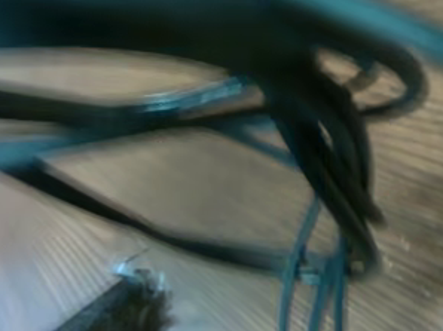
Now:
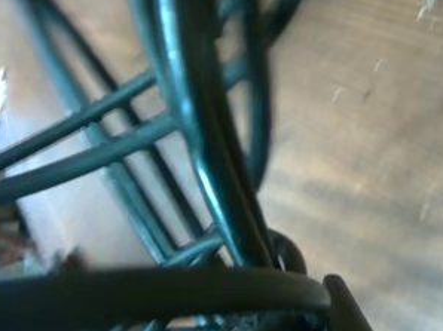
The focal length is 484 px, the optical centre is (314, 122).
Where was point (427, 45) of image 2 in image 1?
[394, 302]
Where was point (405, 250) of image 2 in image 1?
out of view
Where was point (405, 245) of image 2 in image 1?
out of view
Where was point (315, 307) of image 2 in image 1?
on the gripper
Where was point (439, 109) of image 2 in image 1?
out of view
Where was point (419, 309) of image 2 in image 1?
out of view
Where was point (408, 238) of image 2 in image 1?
out of view
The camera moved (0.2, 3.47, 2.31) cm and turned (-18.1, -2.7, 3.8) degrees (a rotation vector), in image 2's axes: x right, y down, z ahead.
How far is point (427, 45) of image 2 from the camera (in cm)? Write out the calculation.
In image 1: (394, 302)
Lens distortion: small
Without the rotation = (394, 302) rotated by (18.1, 2.7, -3.8) degrees = (418, 136)
Shift in y = 136 − 45 = 91 px
Pixels from centre = 136 − 122 = 14 px
Depth = (focal length × move down − pixels from centre × move ahead) / shift = (484 × 3.47 − 14 × 2.31) / 91 = (1679.48 − 32.34) / 91 = 1647.14 / 91 = 18.1 cm
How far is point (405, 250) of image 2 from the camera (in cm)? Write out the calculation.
In image 1: out of view, so can't triangulate
Depth by eye ≈ 17.9 cm
